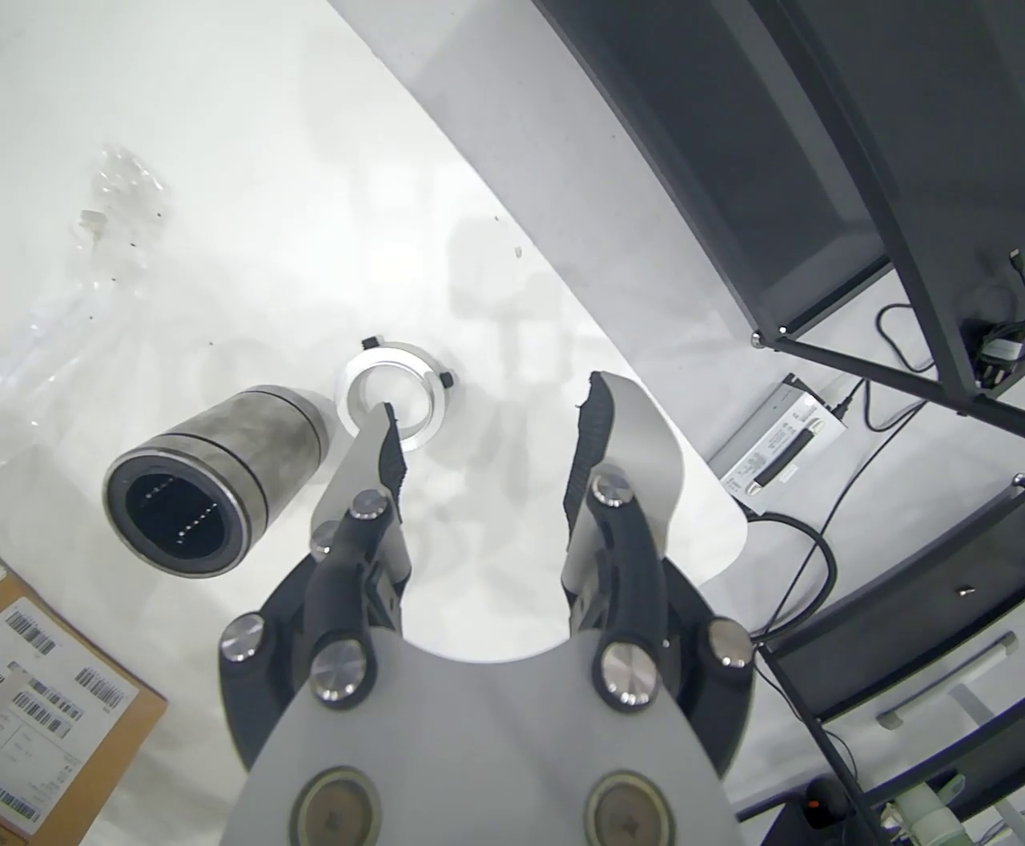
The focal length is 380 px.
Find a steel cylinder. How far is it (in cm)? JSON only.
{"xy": [218, 481], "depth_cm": 11.9}
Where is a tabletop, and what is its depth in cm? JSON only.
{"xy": [265, 105], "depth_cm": 14.1}
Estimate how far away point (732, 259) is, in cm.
66.0
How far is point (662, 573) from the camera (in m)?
0.072
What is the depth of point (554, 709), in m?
0.053
